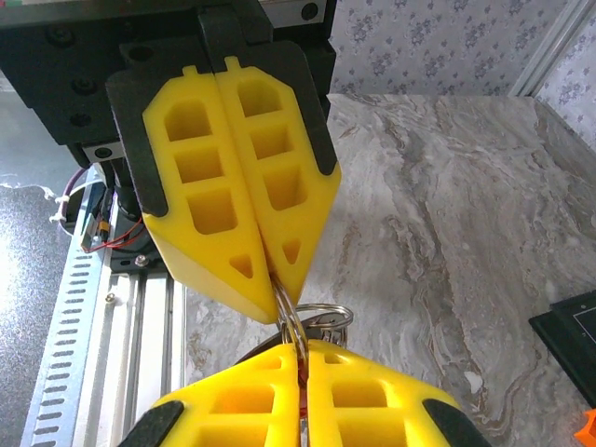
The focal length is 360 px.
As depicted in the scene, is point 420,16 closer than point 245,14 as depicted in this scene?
No

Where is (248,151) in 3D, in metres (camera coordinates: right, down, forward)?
(-0.013, -0.018, 0.091)

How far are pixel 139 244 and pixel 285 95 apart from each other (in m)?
0.376

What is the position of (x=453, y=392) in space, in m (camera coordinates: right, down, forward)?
(0.157, 0.172, 0.367)

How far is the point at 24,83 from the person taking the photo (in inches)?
3.81

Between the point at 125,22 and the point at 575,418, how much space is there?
0.492m

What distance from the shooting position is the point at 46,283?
15.32 inches

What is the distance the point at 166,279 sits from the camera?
1.341 feet

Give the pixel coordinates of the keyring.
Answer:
(290, 318)

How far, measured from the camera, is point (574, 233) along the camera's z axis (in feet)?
1.738

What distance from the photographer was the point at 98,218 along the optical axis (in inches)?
17.47

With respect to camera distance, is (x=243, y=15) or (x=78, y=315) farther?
(x=78, y=315)

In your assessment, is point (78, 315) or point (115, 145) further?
point (78, 315)

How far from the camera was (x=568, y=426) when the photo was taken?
1.181 ft

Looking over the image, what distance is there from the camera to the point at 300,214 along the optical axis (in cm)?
9.1

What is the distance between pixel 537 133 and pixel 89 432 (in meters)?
0.815

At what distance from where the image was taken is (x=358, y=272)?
1.456ft

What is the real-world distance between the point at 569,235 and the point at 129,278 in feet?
1.961
